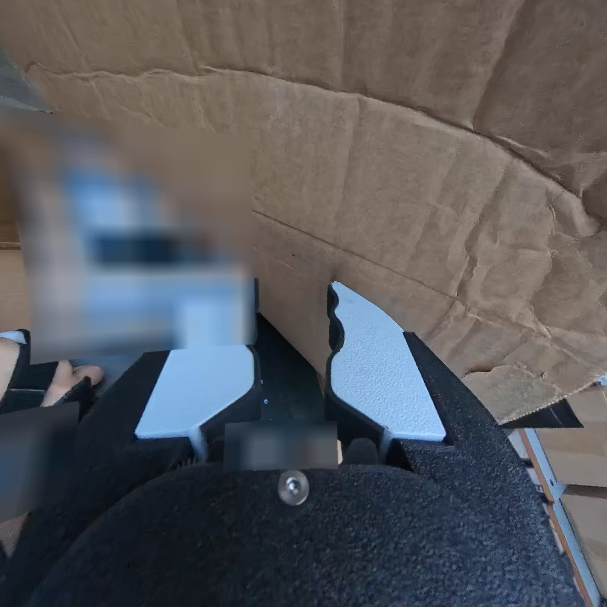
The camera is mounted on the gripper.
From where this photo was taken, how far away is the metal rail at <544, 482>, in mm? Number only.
1527
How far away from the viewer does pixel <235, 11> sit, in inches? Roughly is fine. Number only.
4
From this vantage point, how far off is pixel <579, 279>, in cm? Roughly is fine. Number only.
7
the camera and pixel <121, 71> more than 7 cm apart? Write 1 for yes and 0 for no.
1
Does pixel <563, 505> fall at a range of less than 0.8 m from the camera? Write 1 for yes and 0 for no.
0
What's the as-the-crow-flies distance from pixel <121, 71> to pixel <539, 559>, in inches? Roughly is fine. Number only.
11
